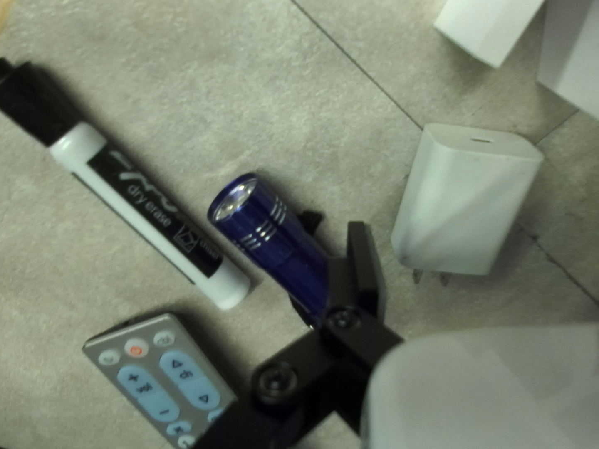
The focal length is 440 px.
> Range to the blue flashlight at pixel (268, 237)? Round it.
Maybe 16 centimetres.
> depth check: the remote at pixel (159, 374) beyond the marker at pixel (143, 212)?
yes
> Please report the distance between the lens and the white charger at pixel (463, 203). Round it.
Depth: 16 centimetres.
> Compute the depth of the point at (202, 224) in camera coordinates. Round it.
Somewhere near 19 centimetres.
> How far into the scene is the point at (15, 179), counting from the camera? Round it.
Somewhere near 18 centimetres.
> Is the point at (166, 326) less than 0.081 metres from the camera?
no
